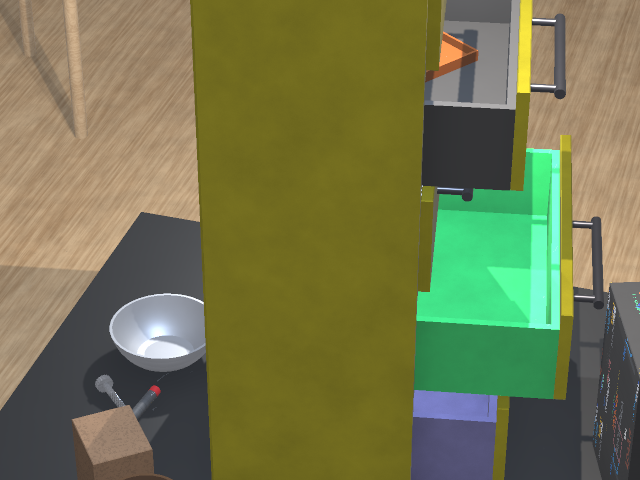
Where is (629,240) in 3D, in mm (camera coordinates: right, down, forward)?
(578, 1, 3417)

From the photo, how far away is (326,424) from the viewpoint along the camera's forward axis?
1.84 m

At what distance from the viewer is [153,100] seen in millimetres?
3852

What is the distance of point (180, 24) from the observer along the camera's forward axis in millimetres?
4138

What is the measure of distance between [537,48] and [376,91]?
2.47 meters

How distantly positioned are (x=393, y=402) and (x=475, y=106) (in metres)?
0.34

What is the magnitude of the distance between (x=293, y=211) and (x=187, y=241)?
608 millimetres

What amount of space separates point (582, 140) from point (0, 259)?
1.20 meters

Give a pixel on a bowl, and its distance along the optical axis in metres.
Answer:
[160, 331], 2.127 metres

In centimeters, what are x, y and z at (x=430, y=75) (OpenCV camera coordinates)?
(11.2, -16.7, 185.6)

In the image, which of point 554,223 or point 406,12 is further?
point 554,223

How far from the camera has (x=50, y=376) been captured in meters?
2.07

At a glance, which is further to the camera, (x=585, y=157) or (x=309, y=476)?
(x=585, y=157)

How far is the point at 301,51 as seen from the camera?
1610 millimetres

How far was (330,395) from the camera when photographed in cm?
182.4

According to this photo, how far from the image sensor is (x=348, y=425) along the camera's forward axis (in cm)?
184.3

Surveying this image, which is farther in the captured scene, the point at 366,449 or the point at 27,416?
the point at 27,416

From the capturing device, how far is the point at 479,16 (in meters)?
1.96
